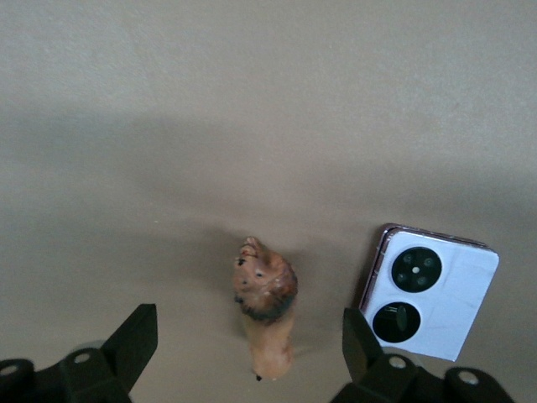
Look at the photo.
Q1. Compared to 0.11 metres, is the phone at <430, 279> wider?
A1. nope

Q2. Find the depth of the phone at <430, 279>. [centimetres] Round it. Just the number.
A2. 20

